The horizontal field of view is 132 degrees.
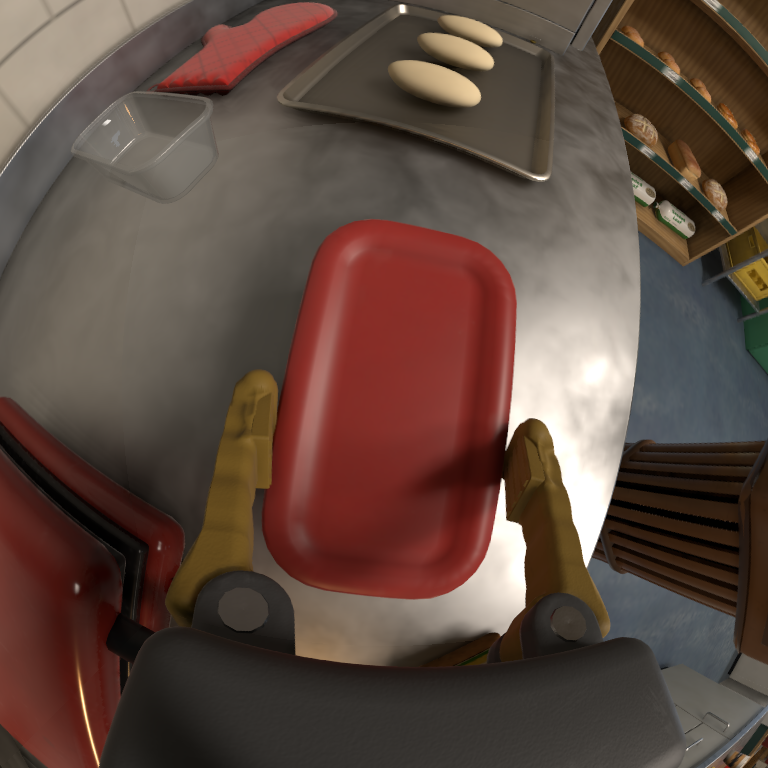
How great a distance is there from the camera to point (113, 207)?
21.0cm

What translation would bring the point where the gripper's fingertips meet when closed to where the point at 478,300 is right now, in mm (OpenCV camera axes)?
(39, -56, 13)

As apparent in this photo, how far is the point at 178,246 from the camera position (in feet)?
0.689

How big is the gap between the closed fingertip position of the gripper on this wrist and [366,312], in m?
0.050

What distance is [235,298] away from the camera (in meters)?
0.208

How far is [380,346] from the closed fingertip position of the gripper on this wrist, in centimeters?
3.4

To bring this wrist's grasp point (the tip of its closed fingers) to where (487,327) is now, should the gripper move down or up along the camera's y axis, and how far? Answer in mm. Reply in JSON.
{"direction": "up", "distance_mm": 42}

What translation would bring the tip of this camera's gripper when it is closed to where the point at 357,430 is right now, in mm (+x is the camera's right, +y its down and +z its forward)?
(-16, 2, -1)

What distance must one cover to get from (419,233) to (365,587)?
0.521 feet

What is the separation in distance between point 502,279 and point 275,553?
0.158 m

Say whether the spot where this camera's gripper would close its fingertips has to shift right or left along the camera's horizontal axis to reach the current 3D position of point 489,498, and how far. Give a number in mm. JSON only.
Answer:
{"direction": "right", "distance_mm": 39}

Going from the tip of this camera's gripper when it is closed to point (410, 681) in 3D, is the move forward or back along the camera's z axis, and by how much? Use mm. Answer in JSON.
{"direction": "back", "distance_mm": 103}

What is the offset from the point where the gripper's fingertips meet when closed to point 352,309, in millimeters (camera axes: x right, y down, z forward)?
(-19, -49, 6)

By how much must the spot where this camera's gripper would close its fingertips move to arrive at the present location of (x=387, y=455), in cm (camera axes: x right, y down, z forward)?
(-0.4, 1.2, -0.2)

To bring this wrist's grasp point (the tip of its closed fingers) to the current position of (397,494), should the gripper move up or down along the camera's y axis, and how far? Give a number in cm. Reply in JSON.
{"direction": "down", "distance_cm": 2.8}

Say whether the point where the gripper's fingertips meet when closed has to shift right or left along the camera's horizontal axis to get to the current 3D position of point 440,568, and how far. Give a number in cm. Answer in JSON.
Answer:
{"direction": "right", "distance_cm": 1.8}

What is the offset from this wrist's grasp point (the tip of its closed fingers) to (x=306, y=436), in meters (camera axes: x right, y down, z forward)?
(-0.036, 0.004, -0.006)

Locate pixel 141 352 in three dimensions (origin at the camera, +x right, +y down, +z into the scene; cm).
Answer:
(-17.5, -2.3, 19.6)

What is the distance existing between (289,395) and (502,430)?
0.090 metres

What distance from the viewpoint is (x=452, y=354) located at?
142 millimetres
